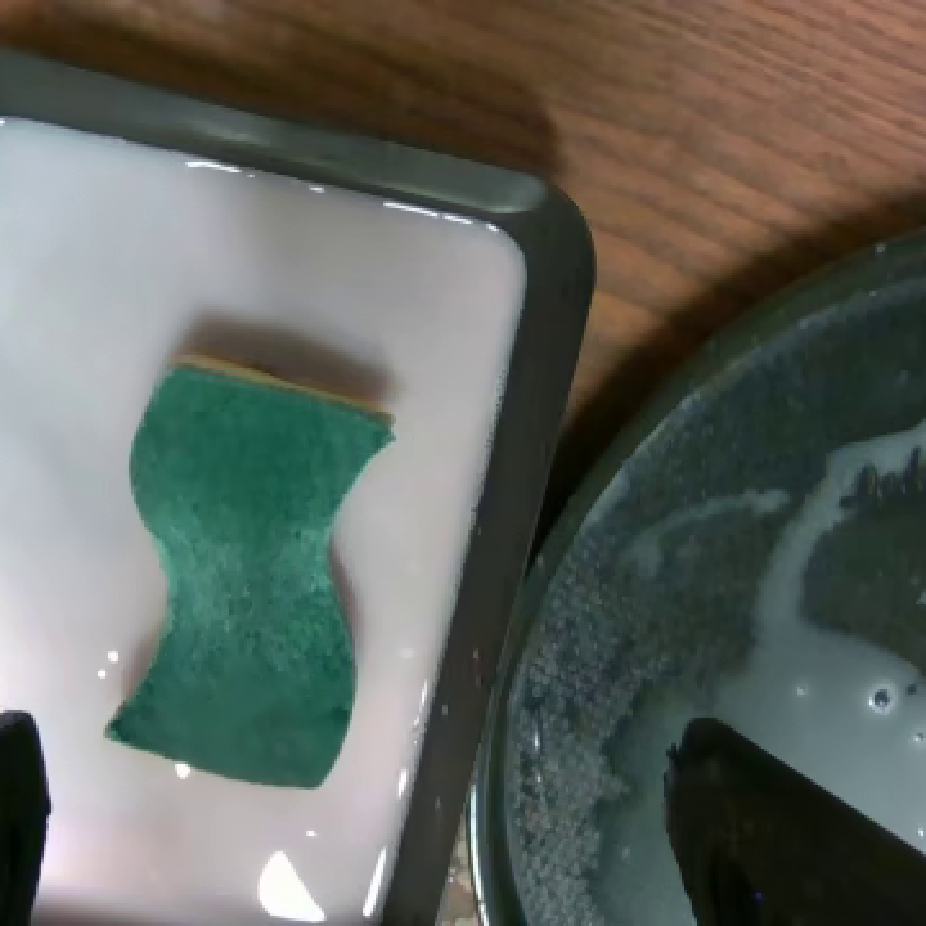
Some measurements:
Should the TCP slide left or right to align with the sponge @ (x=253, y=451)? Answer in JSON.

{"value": "left"}

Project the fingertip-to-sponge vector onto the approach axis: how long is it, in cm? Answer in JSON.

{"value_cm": 13.5}

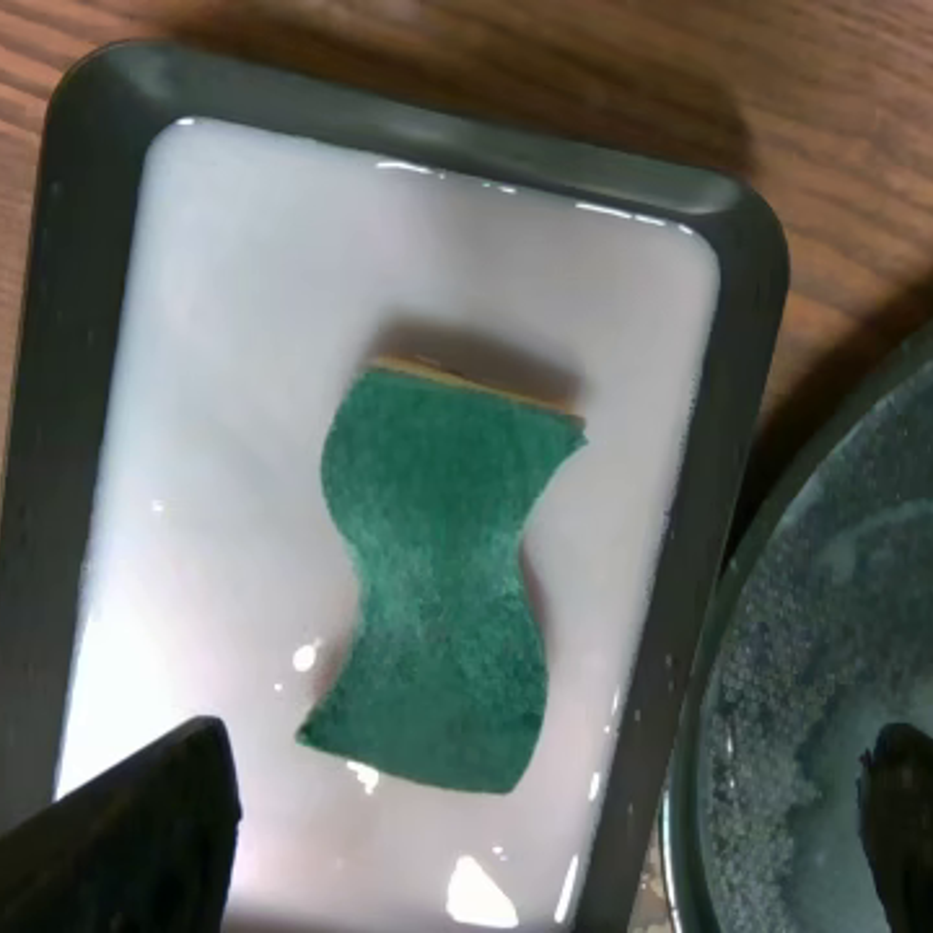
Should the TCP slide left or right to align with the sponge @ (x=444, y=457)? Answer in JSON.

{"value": "left"}

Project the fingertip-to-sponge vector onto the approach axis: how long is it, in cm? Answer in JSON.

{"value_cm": 13.5}

